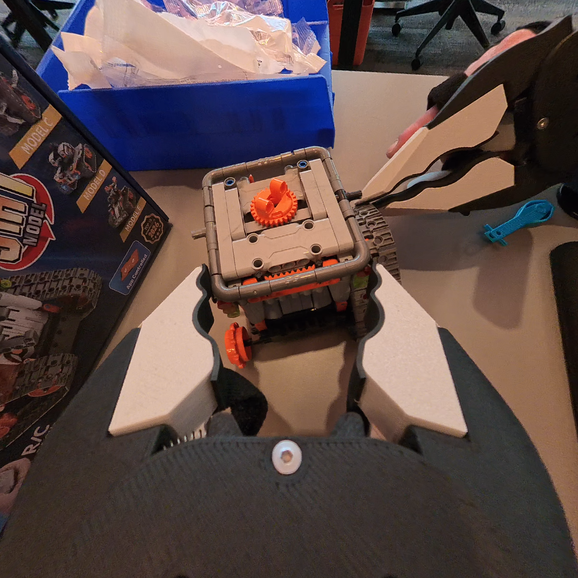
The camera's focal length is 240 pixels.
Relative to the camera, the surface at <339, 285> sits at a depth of 14.0 centimeters.
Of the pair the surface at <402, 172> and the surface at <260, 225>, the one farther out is the surface at <402, 172>.
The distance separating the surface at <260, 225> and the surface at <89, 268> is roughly 16.6 centimeters.
